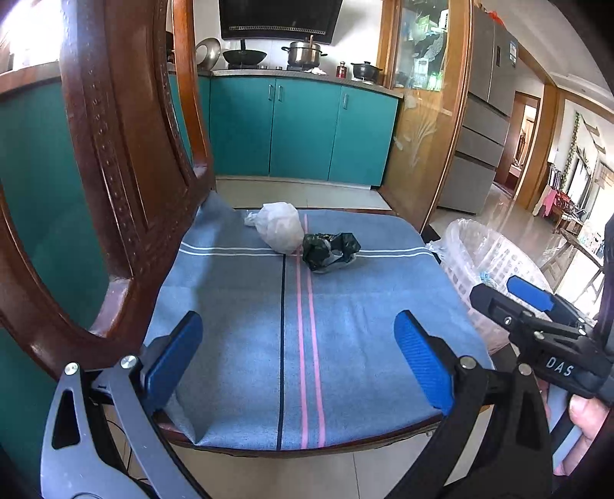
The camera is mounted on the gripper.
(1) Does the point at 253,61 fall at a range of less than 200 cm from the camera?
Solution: Yes.
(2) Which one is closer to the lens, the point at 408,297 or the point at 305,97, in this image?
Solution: The point at 408,297 is in front.
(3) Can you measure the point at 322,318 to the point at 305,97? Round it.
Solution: They're about 143 cm apart.
